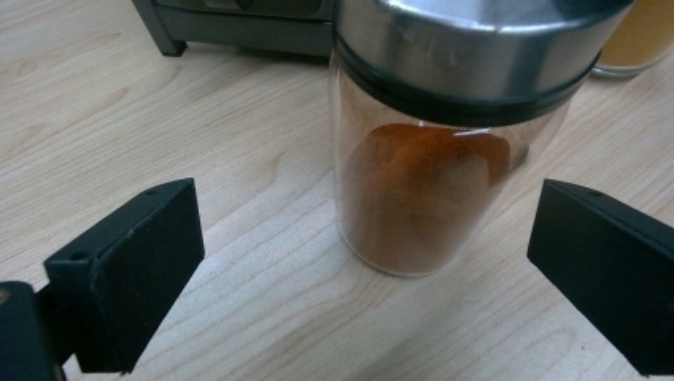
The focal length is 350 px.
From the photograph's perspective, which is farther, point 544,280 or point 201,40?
point 201,40

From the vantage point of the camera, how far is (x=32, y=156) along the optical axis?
0.17 meters

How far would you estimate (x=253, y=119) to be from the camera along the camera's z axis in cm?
18.7

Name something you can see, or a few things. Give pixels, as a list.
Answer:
- steel cap [468, 48]
- spice jar [433, 159]

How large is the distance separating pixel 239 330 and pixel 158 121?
0.392 feet

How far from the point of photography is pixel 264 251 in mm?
151

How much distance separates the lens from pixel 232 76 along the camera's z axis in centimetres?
20.1

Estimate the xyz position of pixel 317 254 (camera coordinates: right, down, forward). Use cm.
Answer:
(-0.9, 2.8, 15.1)

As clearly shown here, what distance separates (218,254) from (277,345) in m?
0.05

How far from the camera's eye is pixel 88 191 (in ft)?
0.54

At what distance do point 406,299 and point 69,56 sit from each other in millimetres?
241

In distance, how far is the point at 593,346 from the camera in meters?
0.13

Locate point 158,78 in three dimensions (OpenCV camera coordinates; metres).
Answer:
(-0.104, -0.065, 0.199)

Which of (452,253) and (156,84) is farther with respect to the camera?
(156,84)

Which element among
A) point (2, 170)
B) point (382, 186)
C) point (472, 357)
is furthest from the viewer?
point (2, 170)

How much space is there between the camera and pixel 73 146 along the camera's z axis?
17.6cm

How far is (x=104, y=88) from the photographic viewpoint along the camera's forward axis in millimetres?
196
